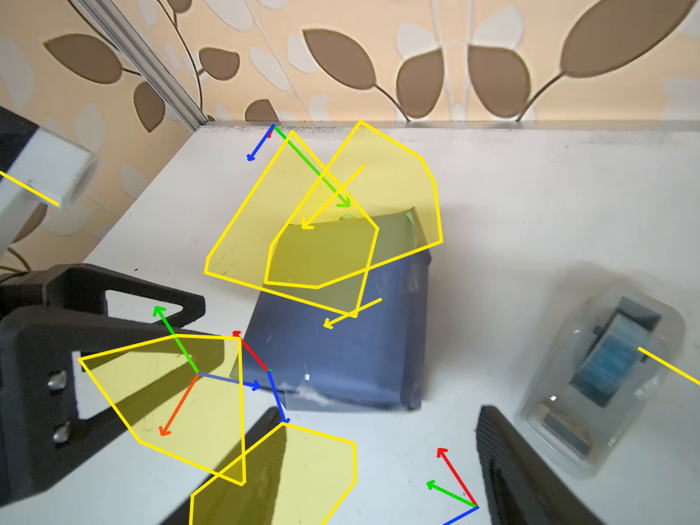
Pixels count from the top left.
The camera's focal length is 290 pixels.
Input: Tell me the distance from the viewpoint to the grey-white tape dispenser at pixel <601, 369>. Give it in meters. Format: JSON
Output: {"answer_m": 0.164}
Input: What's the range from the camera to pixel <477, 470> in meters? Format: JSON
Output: {"answer_m": 0.208}
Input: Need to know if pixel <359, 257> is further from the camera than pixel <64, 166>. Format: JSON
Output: {"answer": true}
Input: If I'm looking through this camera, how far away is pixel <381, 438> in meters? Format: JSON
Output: {"answer_m": 0.243}
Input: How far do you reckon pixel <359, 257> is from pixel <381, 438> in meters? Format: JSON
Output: {"answer_m": 0.141}
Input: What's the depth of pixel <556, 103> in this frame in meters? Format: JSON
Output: {"answer_m": 0.334}
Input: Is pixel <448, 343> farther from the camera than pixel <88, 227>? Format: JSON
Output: {"answer": false}
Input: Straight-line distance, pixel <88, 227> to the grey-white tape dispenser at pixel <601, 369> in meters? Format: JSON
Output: {"answer_m": 0.795}
